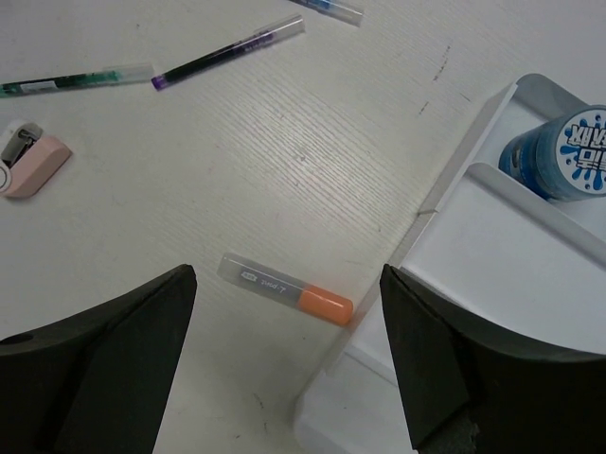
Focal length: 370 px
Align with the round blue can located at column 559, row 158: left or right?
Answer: right
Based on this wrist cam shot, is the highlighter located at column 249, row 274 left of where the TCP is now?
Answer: yep
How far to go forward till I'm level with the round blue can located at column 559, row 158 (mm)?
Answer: 118mm
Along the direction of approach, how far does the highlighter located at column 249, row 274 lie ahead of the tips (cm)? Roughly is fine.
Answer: 9cm
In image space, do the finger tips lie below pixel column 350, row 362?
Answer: nope
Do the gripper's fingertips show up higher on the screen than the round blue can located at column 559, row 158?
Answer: nope
